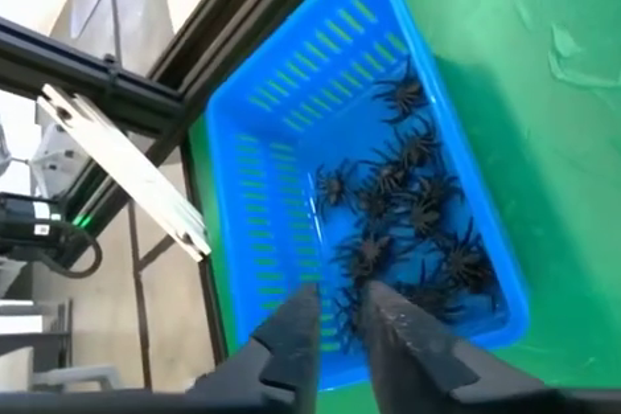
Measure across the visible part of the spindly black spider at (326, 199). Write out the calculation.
Actual span ≈ 2.8 cm
Endpoints: (321, 219), (336, 168)
Apparent span = √((336 - 321)² + (219 - 168)²) = 53 px
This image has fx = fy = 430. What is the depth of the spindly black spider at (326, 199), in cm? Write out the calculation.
Distance = focal length × actual span / apparent span = 430 × 2.8 / 53 = 22.7 cm
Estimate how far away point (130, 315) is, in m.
2.219
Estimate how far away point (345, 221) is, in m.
0.219
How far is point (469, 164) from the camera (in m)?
0.125
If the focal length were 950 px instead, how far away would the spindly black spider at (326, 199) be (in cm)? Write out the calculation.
Distance = focal length × actual span / apparent span = 950 × 2.8 / 53 = 50.2 cm
